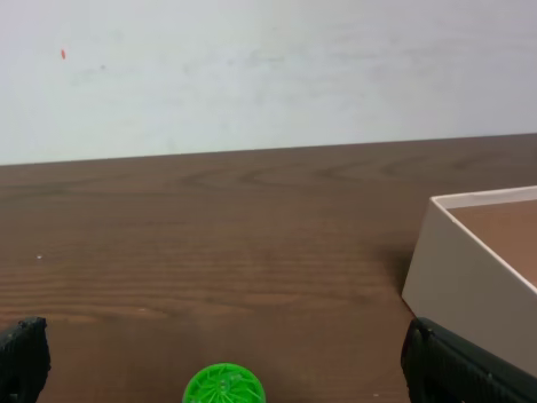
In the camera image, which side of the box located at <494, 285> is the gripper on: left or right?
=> left
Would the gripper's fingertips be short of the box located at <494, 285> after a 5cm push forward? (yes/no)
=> yes
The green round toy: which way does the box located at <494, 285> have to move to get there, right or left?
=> left
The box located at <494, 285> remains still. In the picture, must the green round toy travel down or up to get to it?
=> up
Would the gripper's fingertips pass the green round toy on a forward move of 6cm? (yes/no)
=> no
